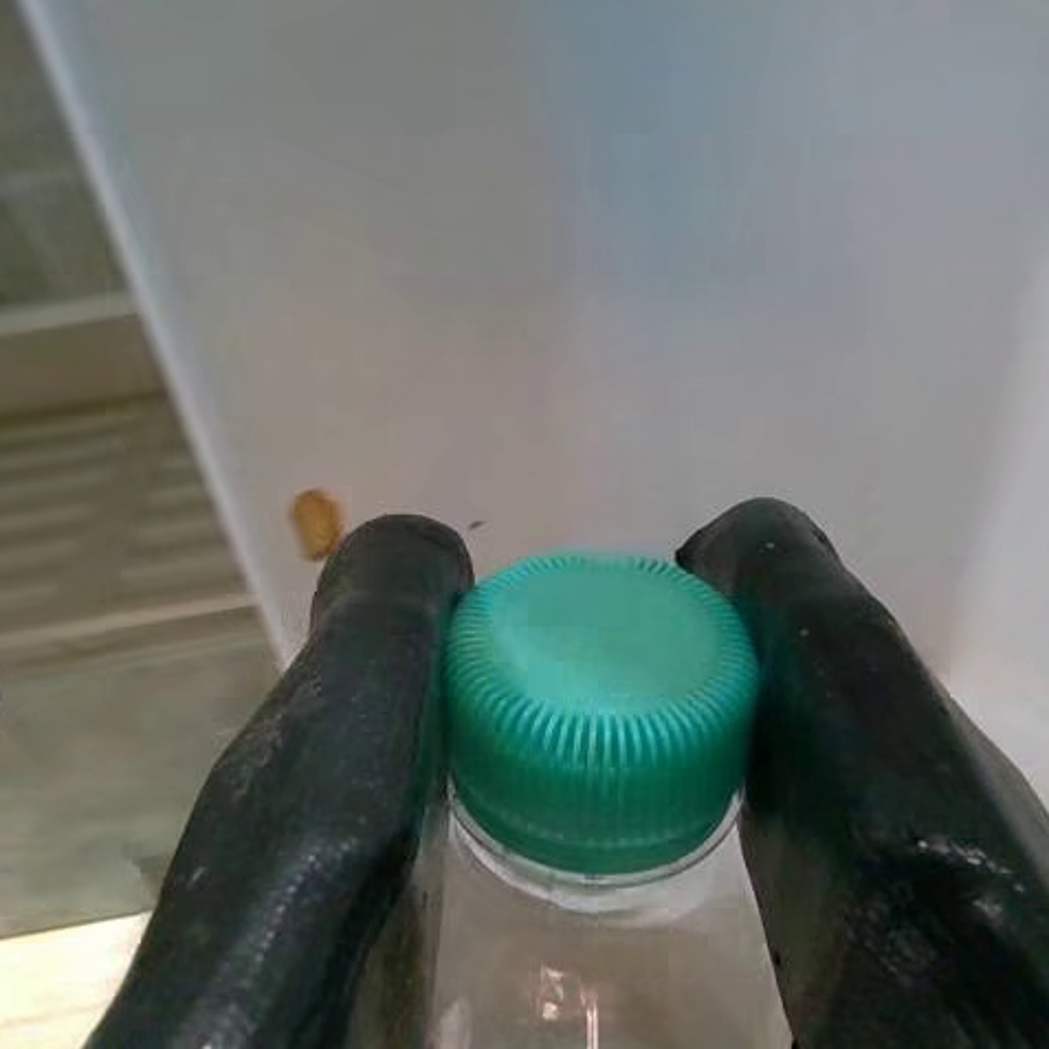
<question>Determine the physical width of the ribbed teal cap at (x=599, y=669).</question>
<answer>Roughly 2.5 cm.</answer>
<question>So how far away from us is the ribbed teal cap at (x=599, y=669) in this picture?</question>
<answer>Approximately 7.4 cm.</answer>
